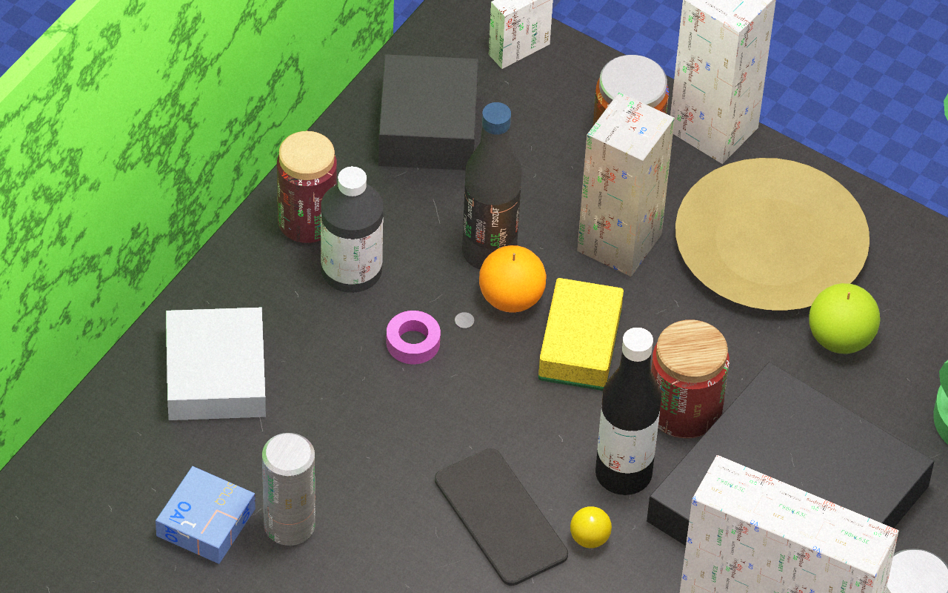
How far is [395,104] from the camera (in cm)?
421.1

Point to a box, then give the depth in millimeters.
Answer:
(518, 29), 4285 millimeters

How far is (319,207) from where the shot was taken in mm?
4109

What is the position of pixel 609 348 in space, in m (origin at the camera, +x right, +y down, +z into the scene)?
(0.144, 0.055, 4.036)

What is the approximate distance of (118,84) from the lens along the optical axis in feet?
13.10

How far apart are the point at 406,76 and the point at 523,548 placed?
61.1 cm

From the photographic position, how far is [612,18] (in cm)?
547.7

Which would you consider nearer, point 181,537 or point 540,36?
point 181,537

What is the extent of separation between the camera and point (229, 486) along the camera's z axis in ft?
12.87

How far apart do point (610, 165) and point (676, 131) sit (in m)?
0.26

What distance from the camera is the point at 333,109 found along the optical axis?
14.034 feet

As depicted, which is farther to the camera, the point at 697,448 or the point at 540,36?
the point at 540,36

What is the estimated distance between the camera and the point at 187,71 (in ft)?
13.54

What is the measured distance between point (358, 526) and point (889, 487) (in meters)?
0.55

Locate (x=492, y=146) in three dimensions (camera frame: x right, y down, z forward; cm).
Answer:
(1.9, -15.8, 399.9)

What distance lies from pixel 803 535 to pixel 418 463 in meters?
0.55

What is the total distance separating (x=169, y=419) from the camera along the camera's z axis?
13.149 ft

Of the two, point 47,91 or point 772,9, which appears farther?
point 772,9
